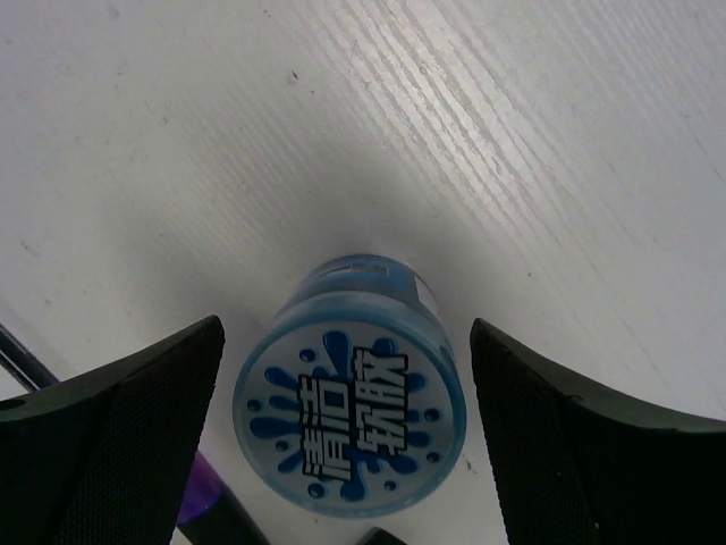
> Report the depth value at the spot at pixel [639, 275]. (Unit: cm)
17.4
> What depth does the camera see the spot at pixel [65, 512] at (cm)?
7.2
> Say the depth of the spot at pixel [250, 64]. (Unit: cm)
16.3
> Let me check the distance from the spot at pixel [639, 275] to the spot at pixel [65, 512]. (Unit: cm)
19.2
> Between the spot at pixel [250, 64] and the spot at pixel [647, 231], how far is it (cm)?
16.3
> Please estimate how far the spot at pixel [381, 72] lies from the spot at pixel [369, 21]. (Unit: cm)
1.8
